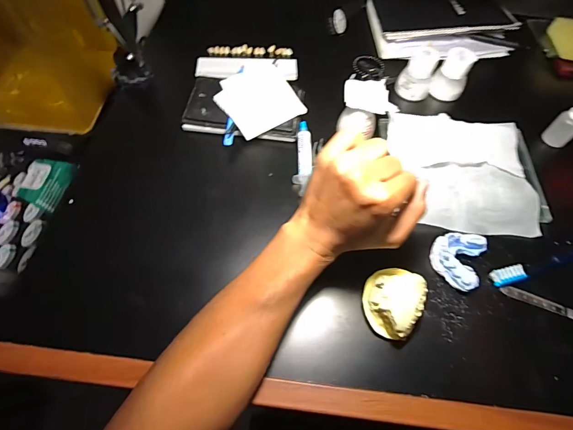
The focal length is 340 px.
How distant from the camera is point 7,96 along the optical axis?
1.929 feet

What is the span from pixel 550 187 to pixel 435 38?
31.3cm

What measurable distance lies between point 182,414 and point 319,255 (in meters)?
0.160

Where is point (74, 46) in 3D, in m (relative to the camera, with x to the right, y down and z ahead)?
(-0.389, -0.311, 0.646)

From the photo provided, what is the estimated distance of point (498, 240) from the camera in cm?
40.1

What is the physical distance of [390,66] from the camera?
1.787 feet

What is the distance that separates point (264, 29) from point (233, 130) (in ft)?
1.119

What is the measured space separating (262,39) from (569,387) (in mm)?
702

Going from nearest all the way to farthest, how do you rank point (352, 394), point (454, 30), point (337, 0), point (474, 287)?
point (352, 394), point (474, 287), point (454, 30), point (337, 0)

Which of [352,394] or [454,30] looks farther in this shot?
[454,30]

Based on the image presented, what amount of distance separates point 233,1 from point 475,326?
0.679m

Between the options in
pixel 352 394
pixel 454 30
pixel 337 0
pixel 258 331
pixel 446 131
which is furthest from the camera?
pixel 337 0

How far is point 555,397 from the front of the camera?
1.072 ft

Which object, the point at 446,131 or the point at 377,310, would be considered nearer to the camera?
the point at 377,310

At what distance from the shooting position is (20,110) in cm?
59.7

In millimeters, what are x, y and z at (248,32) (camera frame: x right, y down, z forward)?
(-74, -358, 679)

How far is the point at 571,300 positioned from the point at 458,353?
147 millimetres

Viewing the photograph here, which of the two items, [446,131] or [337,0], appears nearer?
[446,131]

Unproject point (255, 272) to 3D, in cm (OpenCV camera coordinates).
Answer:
(-2.7, 5.1, 30.2)

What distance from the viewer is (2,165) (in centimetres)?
63.0

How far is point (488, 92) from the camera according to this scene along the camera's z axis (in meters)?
0.633

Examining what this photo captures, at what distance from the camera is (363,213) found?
27.4 centimetres

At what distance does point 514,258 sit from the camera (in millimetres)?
386
